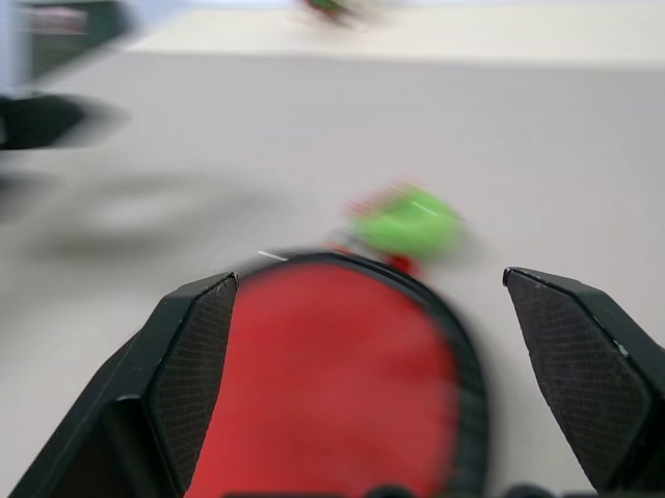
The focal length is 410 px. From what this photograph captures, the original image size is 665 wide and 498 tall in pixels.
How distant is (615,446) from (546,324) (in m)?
0.026

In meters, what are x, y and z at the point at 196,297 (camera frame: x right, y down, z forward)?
(-0.025, 0.009, 0.078)

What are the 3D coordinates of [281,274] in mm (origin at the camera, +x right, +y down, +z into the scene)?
(-26, 14, 227)

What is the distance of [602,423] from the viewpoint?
0.068m

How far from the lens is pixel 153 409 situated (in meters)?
0.060

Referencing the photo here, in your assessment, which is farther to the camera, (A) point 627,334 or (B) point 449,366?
(B) point 449,366

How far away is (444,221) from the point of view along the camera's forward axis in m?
0.239

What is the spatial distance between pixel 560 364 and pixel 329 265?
15.3 centimetres

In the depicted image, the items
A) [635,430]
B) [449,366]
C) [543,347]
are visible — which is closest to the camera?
[635,430]

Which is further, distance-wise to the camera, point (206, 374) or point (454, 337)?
point (454, 337)

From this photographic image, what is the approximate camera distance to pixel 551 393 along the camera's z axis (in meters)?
0.083

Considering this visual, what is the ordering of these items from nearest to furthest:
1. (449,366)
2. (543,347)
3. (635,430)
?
(635,430)
(543,347)
(449,366)

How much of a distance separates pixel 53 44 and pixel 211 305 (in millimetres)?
1055

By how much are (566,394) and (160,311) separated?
7.8 centimetres

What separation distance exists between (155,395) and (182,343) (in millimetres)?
10

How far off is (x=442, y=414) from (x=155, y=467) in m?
0.129

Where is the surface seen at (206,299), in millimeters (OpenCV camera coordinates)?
(-24, 10, 81)

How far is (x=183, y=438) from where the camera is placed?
0.069m

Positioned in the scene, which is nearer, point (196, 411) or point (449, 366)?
point (196, 411)

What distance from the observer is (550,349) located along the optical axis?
84 millimetres

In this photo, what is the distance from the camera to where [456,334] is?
0.622 ft

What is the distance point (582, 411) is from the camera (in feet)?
0.239

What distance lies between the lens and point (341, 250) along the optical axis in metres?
0.250
